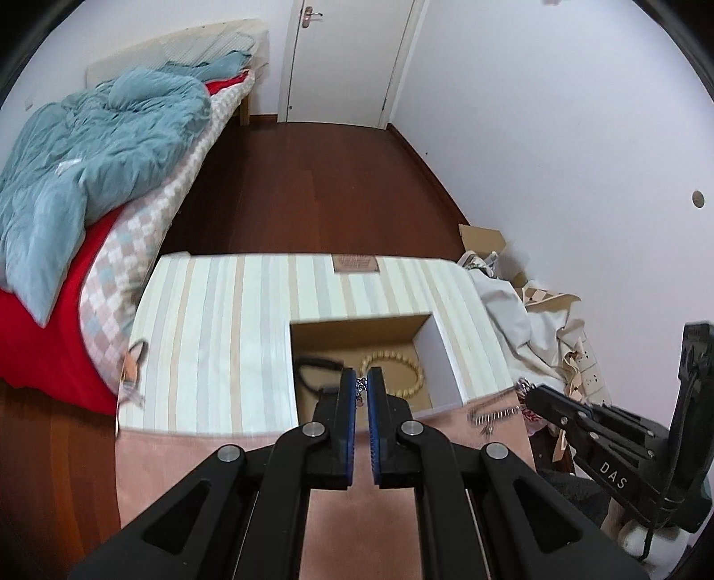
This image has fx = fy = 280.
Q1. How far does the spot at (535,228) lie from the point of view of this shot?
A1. 86.4 cm

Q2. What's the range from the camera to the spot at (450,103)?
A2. 123.2 cm

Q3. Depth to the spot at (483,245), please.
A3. 96.0 cm

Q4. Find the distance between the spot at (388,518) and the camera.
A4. 24.0 cm

